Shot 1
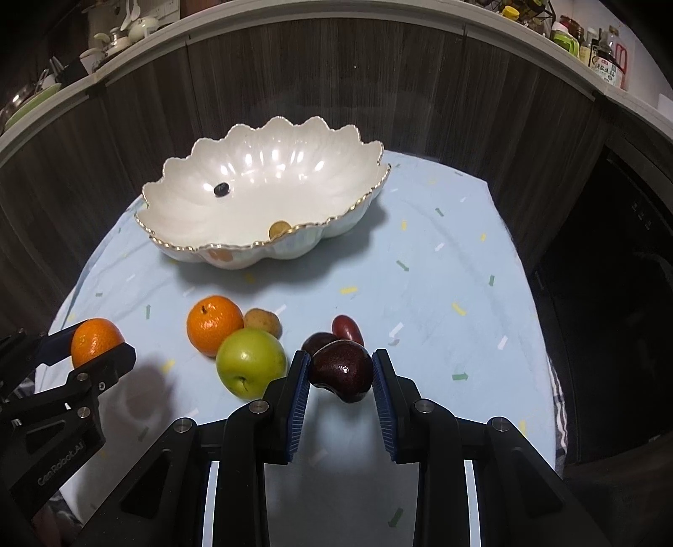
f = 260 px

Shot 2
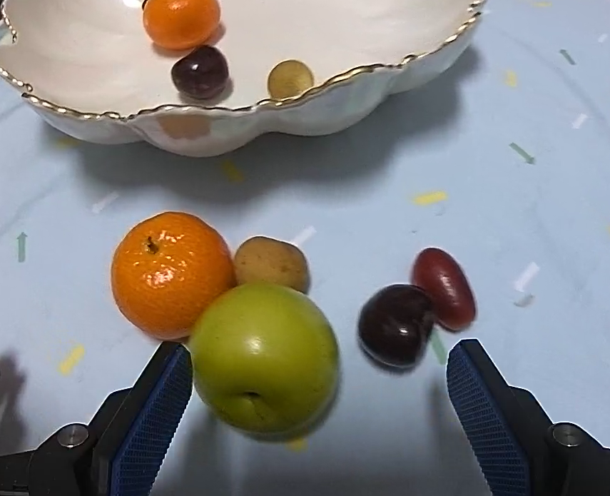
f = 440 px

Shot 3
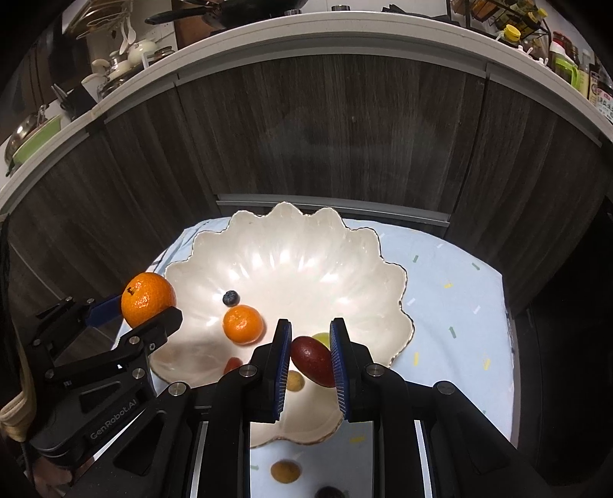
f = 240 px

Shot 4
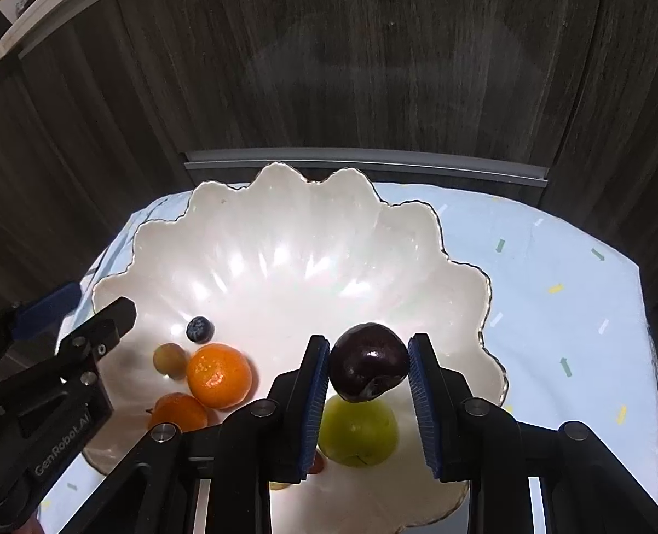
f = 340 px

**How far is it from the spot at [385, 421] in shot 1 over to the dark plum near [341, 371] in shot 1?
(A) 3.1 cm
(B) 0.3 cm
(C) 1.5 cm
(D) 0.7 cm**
A

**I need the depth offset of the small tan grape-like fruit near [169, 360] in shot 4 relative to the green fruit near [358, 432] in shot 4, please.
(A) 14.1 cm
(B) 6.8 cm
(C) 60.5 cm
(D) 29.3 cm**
B

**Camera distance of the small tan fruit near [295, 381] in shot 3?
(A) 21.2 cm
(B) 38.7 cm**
A

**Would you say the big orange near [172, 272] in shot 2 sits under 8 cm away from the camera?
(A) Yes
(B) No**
B

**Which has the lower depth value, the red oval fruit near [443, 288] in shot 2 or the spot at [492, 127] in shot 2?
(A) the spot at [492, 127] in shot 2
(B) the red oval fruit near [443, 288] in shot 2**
B

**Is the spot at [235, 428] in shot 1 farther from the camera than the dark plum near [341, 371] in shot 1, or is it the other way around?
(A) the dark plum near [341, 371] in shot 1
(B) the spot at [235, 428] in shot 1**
A

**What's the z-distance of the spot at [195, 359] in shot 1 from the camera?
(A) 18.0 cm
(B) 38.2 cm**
A

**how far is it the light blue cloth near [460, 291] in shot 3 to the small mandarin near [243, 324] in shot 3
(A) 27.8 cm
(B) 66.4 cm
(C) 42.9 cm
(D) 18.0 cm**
A

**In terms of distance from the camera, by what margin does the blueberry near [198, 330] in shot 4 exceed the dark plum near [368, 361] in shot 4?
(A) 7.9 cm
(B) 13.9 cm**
B

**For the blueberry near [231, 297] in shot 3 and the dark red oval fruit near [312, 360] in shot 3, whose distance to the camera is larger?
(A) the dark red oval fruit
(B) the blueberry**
B

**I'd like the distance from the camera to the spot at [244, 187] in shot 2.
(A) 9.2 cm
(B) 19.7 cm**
B

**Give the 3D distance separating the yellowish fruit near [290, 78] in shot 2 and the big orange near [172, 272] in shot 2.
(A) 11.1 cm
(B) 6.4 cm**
A

